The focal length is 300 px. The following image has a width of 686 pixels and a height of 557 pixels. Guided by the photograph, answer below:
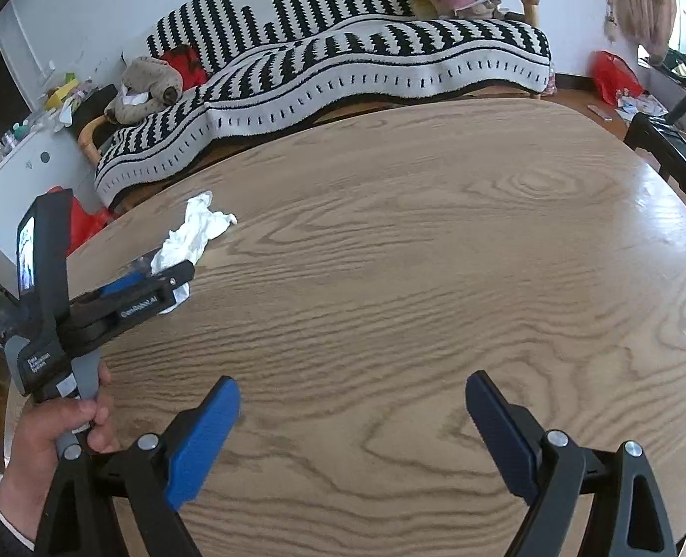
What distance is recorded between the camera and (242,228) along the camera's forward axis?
0.945 feet

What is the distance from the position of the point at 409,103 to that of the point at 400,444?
0.848m

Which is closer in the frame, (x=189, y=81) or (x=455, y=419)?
(x=455, y=419)

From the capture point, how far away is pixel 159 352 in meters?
0.227

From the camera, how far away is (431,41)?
60.7 centimetres

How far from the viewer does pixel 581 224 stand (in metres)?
0.188

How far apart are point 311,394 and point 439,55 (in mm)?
857

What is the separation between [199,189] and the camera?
377 mm

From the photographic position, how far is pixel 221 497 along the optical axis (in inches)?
5.67

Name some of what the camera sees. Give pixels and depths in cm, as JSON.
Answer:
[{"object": "wooden table", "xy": [451, 269], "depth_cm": 19.8}]

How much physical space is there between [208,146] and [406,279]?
0.854m

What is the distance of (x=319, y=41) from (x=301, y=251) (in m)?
0.864

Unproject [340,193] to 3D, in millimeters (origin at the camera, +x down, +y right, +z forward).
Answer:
(-80, -3, 278)

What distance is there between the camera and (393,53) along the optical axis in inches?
24.95

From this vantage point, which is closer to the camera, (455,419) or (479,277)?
(455,419)

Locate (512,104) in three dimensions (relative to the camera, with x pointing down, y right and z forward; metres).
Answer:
(-0.248, 0.231, 0.320)

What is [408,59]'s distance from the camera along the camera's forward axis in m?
0.640

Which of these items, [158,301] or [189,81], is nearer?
[158,301]
